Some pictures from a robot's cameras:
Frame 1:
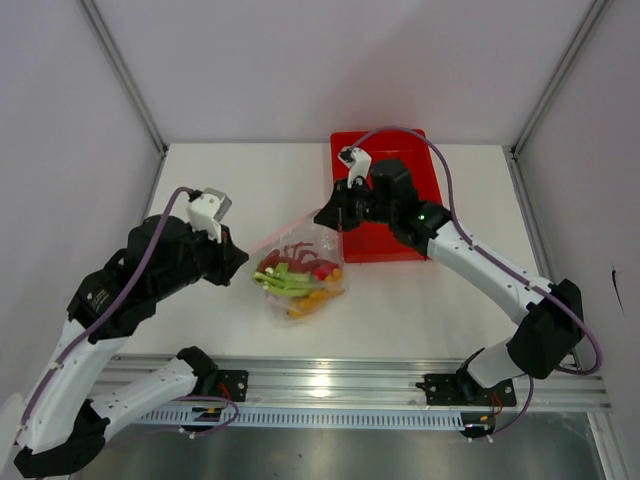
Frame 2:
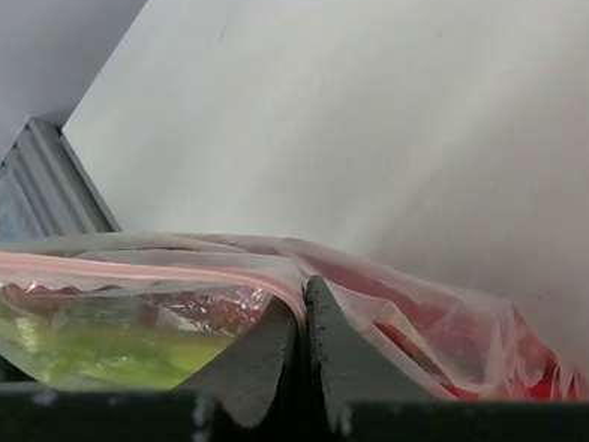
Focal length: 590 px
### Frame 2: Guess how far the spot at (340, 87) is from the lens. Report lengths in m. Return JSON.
{"estimate_m": 0.472}

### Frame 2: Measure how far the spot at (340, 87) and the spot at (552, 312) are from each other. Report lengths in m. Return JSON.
{"estimate_m": 0.236}

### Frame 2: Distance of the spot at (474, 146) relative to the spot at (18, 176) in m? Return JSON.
{"estimate_m": 0.566}

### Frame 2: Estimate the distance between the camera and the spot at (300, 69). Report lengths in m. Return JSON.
{"estimate_m": 0.500}

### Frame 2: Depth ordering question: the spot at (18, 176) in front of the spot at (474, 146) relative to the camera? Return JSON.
{"estimate": false}

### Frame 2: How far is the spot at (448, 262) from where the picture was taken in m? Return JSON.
{"estimate_m": 0.393}

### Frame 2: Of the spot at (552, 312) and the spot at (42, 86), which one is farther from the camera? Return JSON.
{"estimate": "spot at (42, 86)"}

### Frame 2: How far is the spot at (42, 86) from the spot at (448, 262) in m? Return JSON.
{"estimate_m": 0.533}

